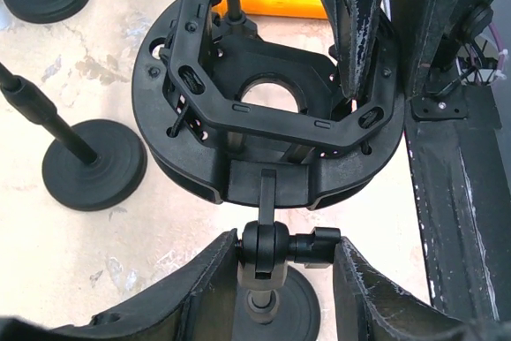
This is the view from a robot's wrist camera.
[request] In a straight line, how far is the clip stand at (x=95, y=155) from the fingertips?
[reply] ~13.7in
